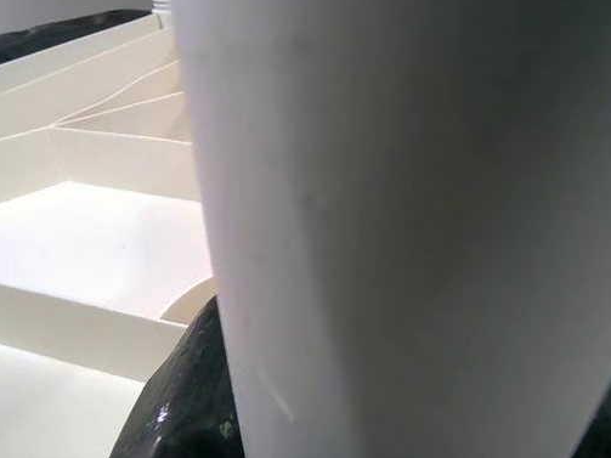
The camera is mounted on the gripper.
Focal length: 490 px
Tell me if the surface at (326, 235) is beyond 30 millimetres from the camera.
Yes.
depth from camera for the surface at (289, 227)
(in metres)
0.052 metres, roughly.
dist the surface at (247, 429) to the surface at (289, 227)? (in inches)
Somewhere around 1.1 inches.
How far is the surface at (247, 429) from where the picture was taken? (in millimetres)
61 millimetres or so.
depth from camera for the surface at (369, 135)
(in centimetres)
Roughly 4.5 centimetres.
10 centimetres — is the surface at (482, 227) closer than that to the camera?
Yes.
